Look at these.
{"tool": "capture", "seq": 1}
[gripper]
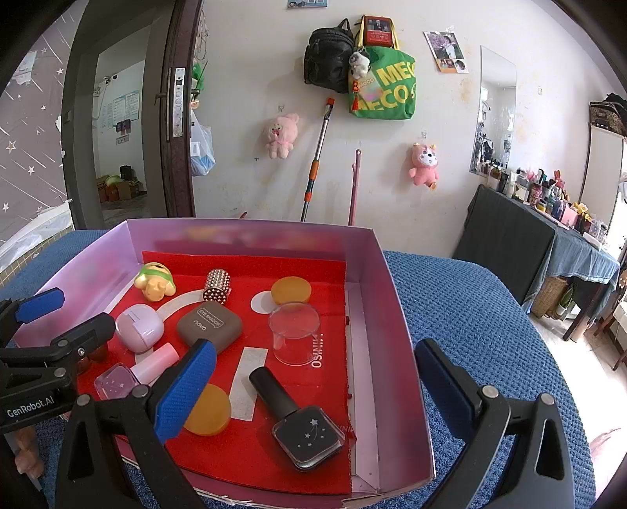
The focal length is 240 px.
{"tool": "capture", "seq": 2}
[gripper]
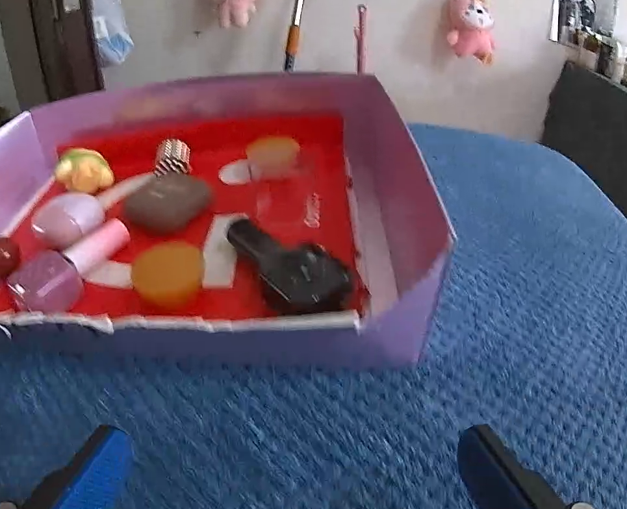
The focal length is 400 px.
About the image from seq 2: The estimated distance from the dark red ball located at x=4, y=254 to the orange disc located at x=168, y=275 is 13 cm.
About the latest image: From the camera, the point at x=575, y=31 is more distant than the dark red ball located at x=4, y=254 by 87 cm.
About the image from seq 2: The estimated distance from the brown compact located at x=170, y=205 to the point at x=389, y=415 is 17 cm.
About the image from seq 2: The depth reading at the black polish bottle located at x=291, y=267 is 18 cm.
